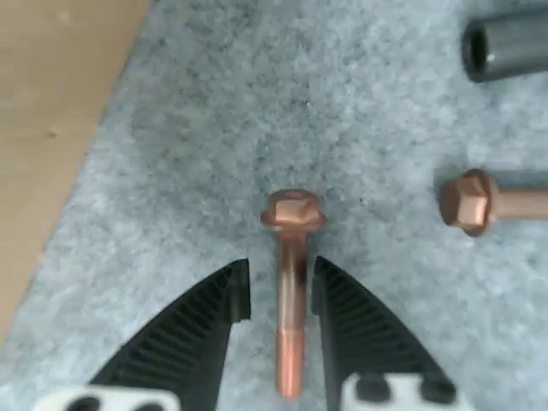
From the lens, pixel (32, 250) is about 134 mm away.
The image puts the bolt at (293, 211) at a depth of 117 mm.
The image puts the grey carpet at (215, 103) at a depth of 127 mm.
Along the camera's viewing axis, pixel (532, 324) is 134 mm out.
By my estimate, pixel (78, 312) is 146 mm from the camera.
The real-world distance between pixel (135, 234) and the bolt at (293, 211) is approximately 60 mm.
